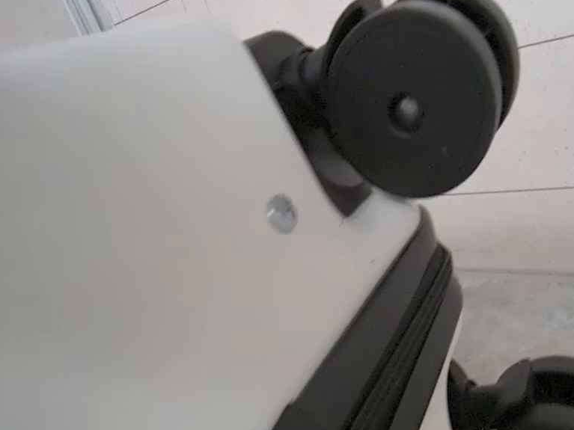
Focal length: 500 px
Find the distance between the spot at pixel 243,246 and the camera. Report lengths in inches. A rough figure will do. 5
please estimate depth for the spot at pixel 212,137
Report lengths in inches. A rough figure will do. 5
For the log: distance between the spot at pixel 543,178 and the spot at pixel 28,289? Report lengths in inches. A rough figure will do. 19
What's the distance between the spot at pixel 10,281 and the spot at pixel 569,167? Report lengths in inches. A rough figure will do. 19
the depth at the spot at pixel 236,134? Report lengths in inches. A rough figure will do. 5
